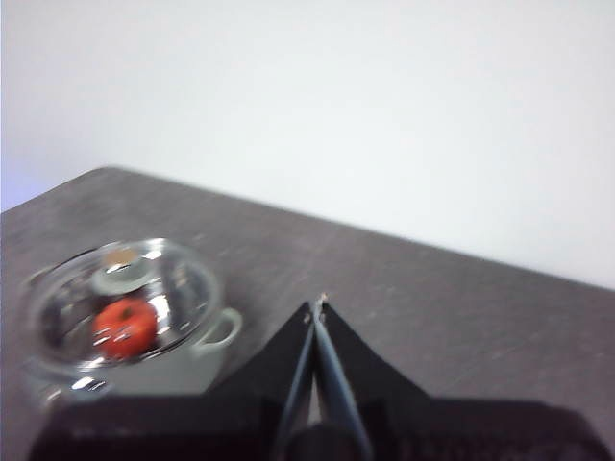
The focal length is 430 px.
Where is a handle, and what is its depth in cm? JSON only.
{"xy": [223, 333], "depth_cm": 57.1}
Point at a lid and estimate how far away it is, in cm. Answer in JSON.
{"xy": [122, 302], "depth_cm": 58.2}
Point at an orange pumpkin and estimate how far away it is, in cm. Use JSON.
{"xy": [125, 327], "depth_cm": 56.0}
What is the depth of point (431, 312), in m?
0.771
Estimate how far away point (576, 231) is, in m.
0.833
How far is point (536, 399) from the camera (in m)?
0.629
